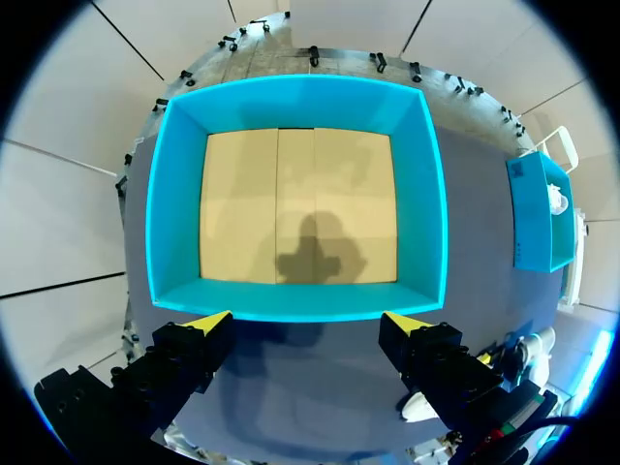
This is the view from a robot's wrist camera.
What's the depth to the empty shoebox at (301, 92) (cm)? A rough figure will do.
around 24cm
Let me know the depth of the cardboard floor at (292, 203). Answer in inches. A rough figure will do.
around 13in
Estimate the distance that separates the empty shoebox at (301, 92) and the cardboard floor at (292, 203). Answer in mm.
around 182mm
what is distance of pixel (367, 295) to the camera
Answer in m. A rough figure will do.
around 0.27m
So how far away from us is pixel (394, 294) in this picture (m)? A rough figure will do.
around 0.27m
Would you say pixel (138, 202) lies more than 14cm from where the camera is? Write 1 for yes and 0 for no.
1
